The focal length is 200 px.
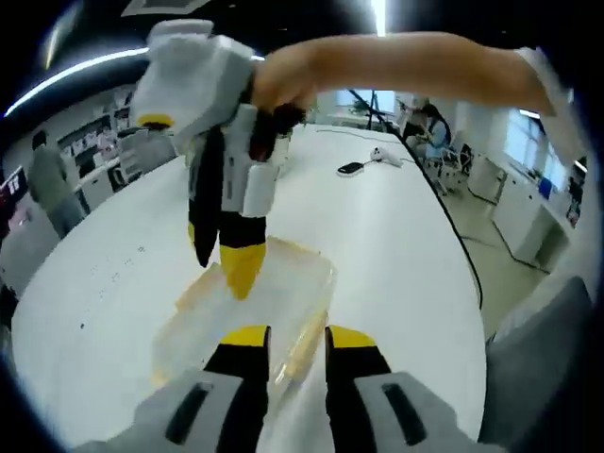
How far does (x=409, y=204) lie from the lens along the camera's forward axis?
16.79 inches

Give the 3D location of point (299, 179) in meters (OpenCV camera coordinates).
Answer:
(0.003, -0.148, 0.532)

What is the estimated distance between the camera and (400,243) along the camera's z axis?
0.32 metres

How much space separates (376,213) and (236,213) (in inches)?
13.38

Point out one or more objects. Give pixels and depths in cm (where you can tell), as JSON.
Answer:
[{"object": "white table", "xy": [396, 245], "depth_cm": 31.2}, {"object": "clear plastic container", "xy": [255, 307]}]

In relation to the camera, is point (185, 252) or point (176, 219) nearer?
point (185, 252)

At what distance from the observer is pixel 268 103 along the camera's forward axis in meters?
0.10

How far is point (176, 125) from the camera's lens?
0.09 metres

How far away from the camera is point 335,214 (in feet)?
1.28

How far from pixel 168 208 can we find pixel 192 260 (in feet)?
0.82

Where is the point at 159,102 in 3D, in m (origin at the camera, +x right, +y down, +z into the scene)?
(-0.076, -0.072, 0.071)

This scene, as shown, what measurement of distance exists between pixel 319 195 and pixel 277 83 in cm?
35.8

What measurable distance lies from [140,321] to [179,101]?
0.28 metres

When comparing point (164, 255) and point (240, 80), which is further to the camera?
point (164, 255)

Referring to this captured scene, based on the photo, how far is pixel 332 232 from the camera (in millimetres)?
344

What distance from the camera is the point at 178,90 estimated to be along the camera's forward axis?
0.229ft

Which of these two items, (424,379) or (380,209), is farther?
(380,209)

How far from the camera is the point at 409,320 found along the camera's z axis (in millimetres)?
203
